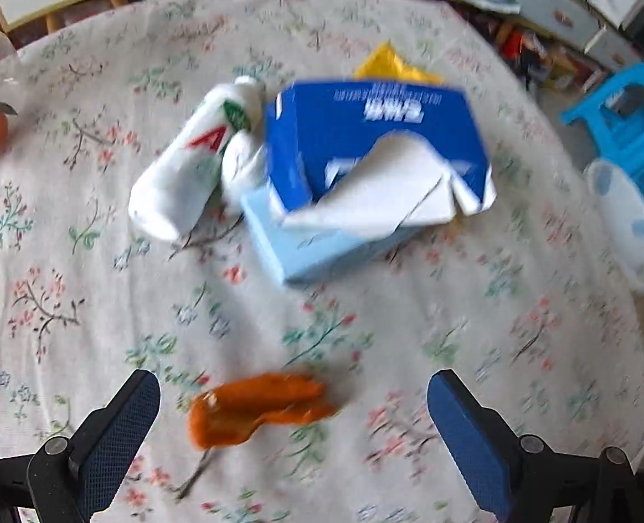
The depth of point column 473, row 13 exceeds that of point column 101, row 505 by 69 cm.
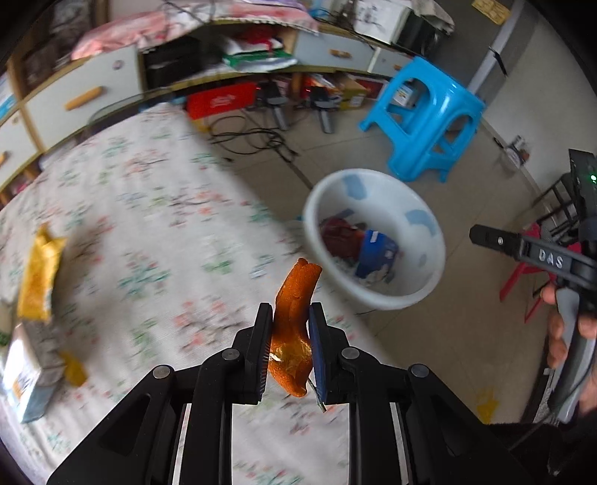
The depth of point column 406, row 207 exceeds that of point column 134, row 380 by 18 cm.
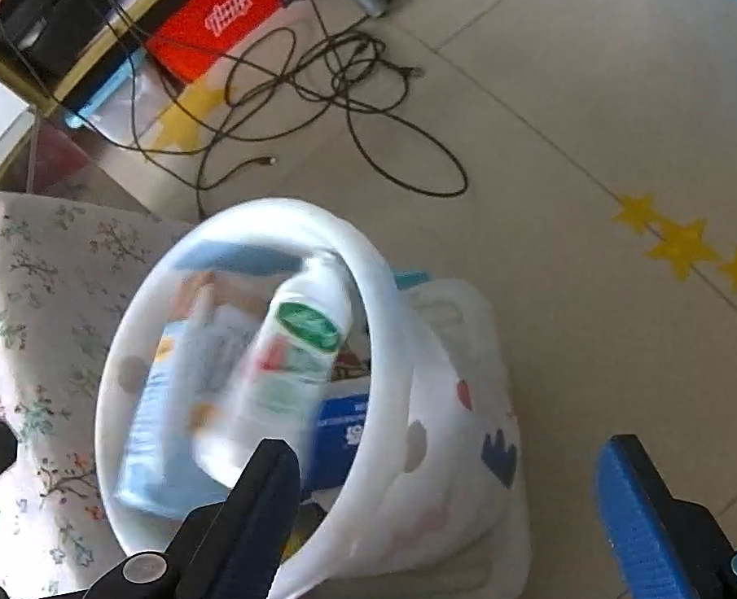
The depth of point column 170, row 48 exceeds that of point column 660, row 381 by 40 cm.
